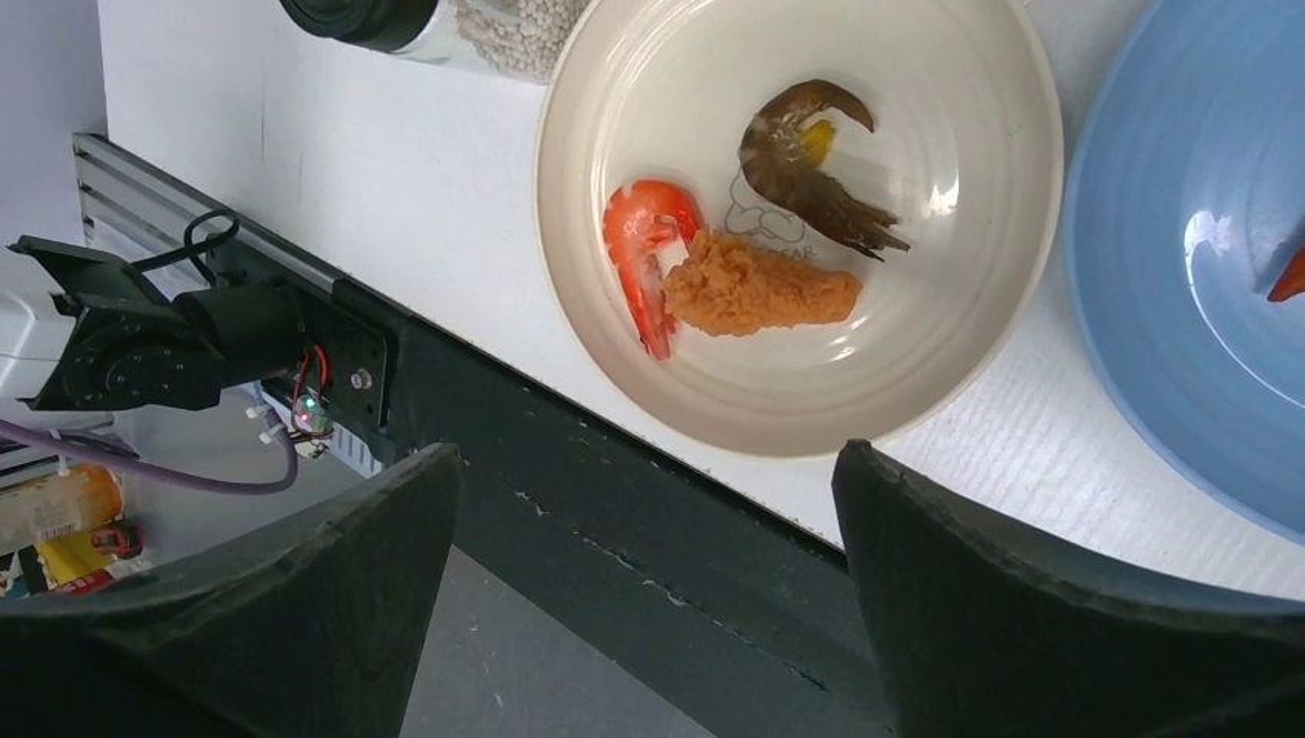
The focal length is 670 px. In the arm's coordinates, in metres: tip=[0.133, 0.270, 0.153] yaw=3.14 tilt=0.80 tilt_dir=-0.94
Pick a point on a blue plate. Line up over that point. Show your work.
Blue plate: pixel (1184, 196)
Going straight down, the gripper lands at: (830, 344)
Gap right in the picture: about 0.103 m
Gap up in the picture: about 0.056 m
Picture right, in the arm's axes = (cos(yaw), sin(yaw)) = (cos(3.14), sin(3.14)) = (-1.000, 0.002)
Picture up, in the arm's axes = (-sin(yaw), cos(yaw)) = (-0.002, -1.000)
Move = gap right * picture right + gap up * picture up = 0.103 * (-1.000, 0.002) + 0.056 * (-0.002, -1.000) = (-0.103, -0.056) m
New position = tip + move = (0.133, 0.270) + (-0.103, -0.056) = (0.030, 0.214) m
Length of the move = sqrt((-0.103)^2 + (-0.056)^2) = 0.117 m
Lined up before the move (within 0.02 m)? 0.117 >= 0.02, so no
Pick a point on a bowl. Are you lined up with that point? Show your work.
Bowl: pixel (673, 65)
Going straight down, the gripper lands at: (830, 344)
Gap right in the picture: about -0.068 m
Gap up in the picture: about 0.108 m
Picture right, in the arm's axes = (cos(yaw), sin(yaw)) = (cos(3.14), sin(3.14)) = (-1.000, 0.002)
Picture up, in the arm's axes = (-sin(yaw), cos(yaw)) = (-0.002, -1.000)
Move = gap right * picture right + gap up * picture up = -0.068 * (-1.000, 0.002) + 0.108 * (-0.002, -1.000) = (0.068, -0.108) m
New position = tip + move = (0.133, 0.270) + (0.068, -0.108) = (0.201, 0.162) m
Length of the move = sqrt(0.068^2 + (-0.108)^2) = 0.128 m
Lined up (within 0.02 m)? 0.128 >= 0.02, so no
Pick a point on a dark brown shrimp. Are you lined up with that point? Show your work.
Dark brown shrimp: pixel (780, 149)
Going straight down, the gripper lands at: (830, 344)
Gap right in the picture: about -0.020 m
Gap up in the picture: about 0.073 m
Picture right, in the arm's axes = (cos(yaw), sin(yaw)) = (cos(3.14), sin(3.14)) = (-1.000, 0.002)
Picture up, in the arm's axes = (-sin(yaw), cos(yaw)) = (-0.002, -1.000)
Move = gap right * picture right + gap up * picture up = -0.020 * (-1.000, 0.002) + 0.073 * (-0.002, -1.000) = (0.020, -0.073) m
New position = tip + move = (0.133, 0.270) + (0.020, -0.073) = (0.153, 0.197) m
Length of the move = sqrt(0.020^2 + (-0.073)^2) = 0.076 m
Lined up (within 0.02 m)? 0.076 >= 0.02, so no
